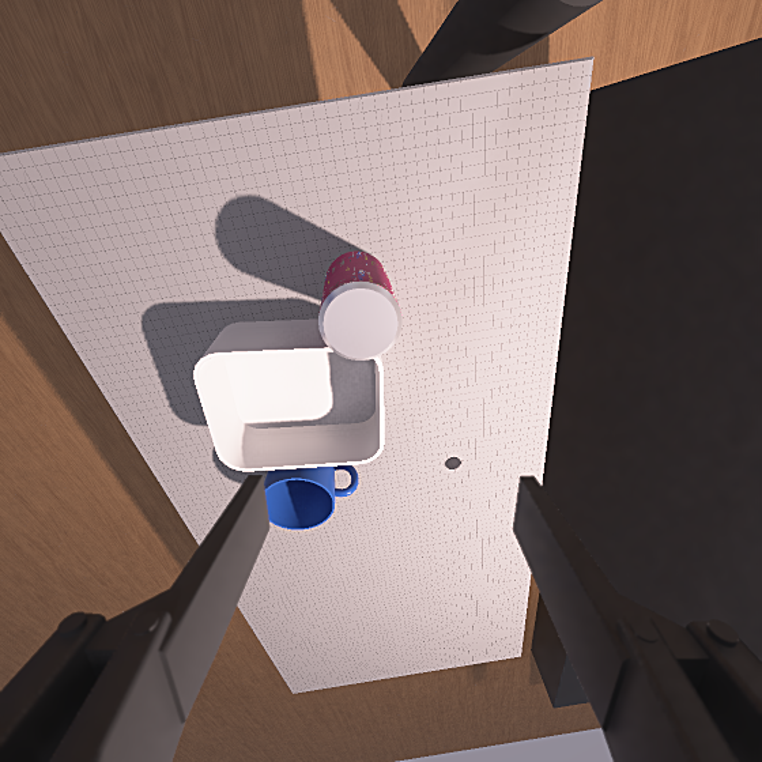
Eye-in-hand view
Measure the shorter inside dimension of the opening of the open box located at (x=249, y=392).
5 in
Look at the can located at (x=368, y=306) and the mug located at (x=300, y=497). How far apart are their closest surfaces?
7 in
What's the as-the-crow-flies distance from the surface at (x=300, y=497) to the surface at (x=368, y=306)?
13 in
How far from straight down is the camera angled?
31 deg
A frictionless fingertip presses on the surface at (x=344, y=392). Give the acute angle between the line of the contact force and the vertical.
0 deg
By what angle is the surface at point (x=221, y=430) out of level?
88 deg
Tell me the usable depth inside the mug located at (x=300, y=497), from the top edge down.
3 in
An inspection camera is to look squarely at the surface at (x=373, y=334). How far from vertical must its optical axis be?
0 deg
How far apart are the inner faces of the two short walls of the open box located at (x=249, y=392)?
7 in
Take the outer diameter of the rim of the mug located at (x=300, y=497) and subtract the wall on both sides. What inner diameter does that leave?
3 in
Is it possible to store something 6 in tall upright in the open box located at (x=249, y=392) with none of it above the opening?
no
